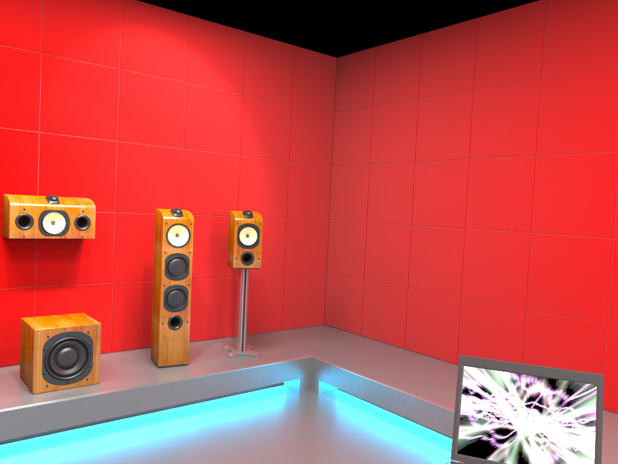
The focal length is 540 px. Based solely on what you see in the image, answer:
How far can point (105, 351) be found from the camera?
3.79m

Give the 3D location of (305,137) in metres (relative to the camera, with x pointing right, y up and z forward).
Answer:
(-0.04, 0.85, 4.79)

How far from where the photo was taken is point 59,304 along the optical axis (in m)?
3.58

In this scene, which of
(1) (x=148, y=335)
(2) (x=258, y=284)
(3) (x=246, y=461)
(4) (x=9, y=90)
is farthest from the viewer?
(2) (x=258, y=284)

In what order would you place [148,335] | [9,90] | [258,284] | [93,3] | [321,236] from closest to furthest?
1. [9,90]
2. [93,3]
3. [148,335]
4. [258,284]
5. [321,236]

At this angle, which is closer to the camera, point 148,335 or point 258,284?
point 148,335

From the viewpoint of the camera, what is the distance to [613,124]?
122 inches

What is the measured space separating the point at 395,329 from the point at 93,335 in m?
2.34

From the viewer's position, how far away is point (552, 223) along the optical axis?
337 cm

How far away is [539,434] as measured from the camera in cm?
130

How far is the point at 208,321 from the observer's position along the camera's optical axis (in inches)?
169

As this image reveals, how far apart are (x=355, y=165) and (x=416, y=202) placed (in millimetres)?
772

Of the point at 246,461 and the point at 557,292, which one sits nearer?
the point at 246,461

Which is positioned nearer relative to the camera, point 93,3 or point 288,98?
point 93,3

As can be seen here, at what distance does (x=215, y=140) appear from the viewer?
167 inches

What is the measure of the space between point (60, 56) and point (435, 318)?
3199 mm

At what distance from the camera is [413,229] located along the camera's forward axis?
4.24 m

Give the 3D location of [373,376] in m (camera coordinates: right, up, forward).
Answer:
(0.43, -0.96, 3.55)

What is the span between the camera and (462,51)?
12.8 feet

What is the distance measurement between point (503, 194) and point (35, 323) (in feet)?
9.98

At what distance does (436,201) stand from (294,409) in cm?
184

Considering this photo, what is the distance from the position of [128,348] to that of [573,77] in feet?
11.5

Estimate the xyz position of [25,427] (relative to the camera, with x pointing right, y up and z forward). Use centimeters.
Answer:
(-147, -101, 276)
